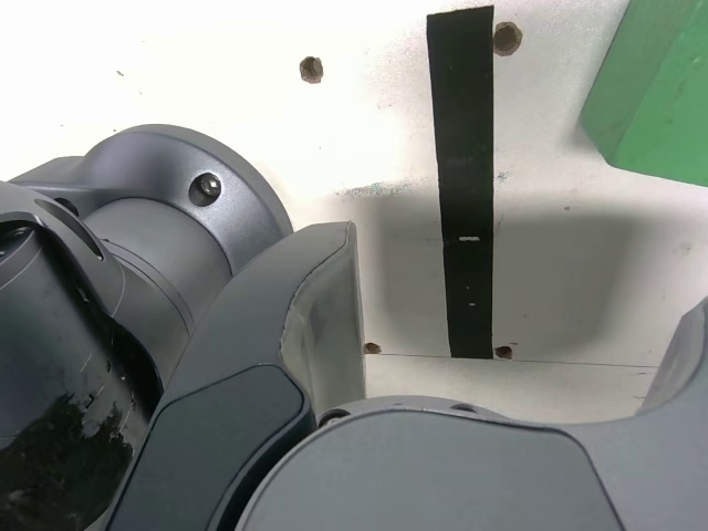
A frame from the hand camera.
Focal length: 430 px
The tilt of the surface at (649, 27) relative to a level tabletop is 89°.
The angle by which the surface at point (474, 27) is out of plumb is 90°.
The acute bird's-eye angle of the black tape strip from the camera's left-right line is 80°.
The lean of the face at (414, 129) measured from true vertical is 90°.
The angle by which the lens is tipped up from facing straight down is 37°.
